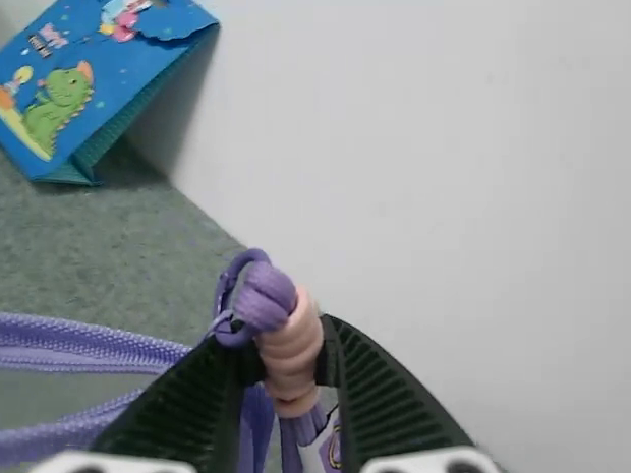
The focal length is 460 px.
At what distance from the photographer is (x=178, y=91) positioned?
584mm

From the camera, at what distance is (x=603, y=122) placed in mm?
353

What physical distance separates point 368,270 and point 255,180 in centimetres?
17.5

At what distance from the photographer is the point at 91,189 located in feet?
1.794

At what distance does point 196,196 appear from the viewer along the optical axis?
609mm

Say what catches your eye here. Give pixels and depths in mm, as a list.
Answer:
- blue bag (90, 81): 531 mm

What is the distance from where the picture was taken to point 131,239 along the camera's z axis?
50.6 centimetres

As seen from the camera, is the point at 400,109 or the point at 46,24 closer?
the point at 400,109

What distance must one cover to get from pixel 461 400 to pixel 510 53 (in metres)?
0.335

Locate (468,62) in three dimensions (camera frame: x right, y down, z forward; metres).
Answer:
(0.133, -0.151, 0.397)

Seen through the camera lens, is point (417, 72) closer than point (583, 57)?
No

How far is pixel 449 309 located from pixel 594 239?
0.476ft

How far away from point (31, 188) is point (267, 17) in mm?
316

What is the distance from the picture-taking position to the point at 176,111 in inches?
23.40

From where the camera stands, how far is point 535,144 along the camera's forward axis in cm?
38.2

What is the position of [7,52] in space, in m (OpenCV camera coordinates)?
(-0.387, -0.232, 0.581)

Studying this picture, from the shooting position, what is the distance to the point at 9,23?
79.9 cm

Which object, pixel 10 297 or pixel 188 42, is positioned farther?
pixel 188 42
